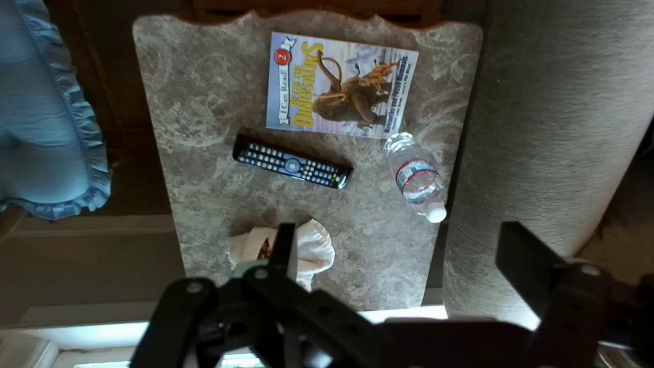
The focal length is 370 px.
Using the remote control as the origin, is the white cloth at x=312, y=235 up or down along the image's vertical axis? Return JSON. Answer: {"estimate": "down"}
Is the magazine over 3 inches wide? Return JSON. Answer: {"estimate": true}
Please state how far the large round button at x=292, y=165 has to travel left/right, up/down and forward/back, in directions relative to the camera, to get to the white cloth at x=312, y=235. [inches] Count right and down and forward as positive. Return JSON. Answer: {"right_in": 1.2, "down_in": 5.2, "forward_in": 3.7}
